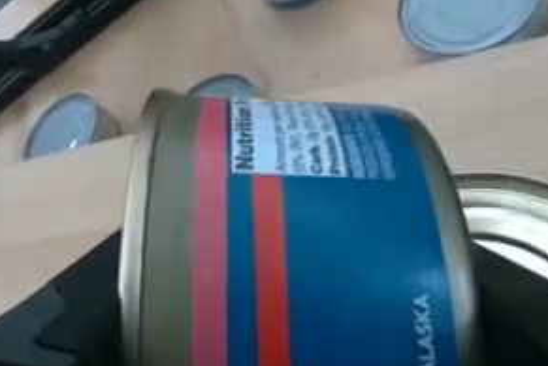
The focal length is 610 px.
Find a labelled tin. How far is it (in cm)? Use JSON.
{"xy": [302, 351], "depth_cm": 6.7}
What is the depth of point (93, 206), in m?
0.275
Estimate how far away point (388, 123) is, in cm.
9.3
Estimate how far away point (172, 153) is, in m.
0.081
